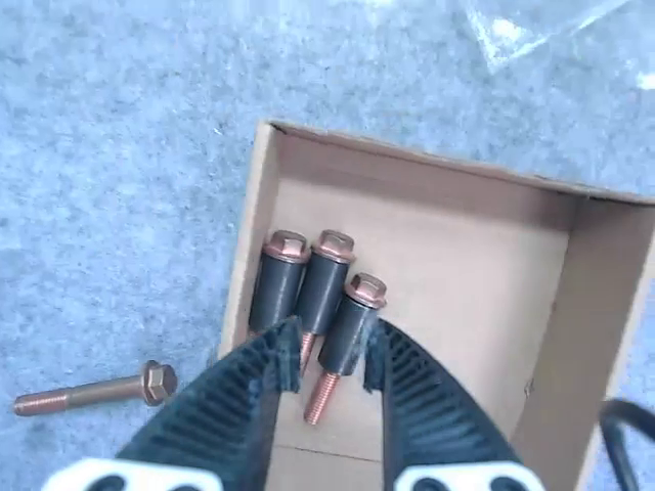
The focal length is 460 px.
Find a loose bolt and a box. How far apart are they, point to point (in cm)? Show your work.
Loose bolt: at (92, 391), depth ~ 21.3 cm
Box: at (450, 256), depth ~ 21.7 cm
Offset across the image ~ 17.7 cm
Depth offset = 21.7 - 21.3 = 0.4 cm
Total distance = sqrt(offset across the image**2 + depth offset**2) = sqrt(17.7**2 + 0.4**2) = 17.7 cm
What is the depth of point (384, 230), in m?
0.213
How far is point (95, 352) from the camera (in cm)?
21.8
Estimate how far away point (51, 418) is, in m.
0.224
